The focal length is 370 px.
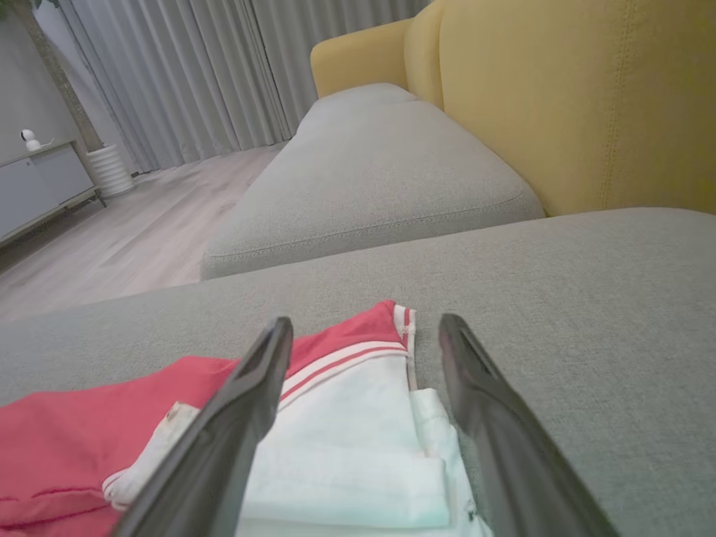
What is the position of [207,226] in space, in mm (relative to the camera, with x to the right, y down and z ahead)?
(-734, -204, 1824)

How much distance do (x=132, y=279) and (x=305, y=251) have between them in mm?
1201

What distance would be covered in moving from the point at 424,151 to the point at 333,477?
66.1cm

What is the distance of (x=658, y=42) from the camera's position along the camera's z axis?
0.39 m

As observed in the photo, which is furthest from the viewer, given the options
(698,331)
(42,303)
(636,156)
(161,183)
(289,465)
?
(161,183)

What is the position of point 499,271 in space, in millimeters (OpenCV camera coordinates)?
(114, 2, 297)

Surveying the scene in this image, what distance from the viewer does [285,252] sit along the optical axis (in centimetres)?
56.9

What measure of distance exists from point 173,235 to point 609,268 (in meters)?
1.90

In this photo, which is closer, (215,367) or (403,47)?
(215,367)

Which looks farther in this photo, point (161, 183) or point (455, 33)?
point (161, 183)

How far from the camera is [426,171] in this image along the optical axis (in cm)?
61.9

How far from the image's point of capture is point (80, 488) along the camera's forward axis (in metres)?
0.17

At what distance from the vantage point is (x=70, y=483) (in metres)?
0.17

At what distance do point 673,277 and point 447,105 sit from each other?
1264 mm

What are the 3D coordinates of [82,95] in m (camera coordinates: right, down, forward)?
(-2.290, -1.442, 3.116)

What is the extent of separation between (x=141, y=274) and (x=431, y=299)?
1508 mm

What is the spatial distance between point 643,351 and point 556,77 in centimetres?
46.6

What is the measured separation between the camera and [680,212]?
0.36m

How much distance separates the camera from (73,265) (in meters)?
1.77

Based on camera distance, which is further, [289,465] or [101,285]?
[101,285]

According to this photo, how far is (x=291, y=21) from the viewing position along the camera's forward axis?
3.13m

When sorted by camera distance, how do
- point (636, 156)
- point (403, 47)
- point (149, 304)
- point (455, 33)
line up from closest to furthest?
point (149, 304) < point (636, 156) < point (455, 33) < point (403, 47)

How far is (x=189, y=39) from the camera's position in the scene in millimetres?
3173
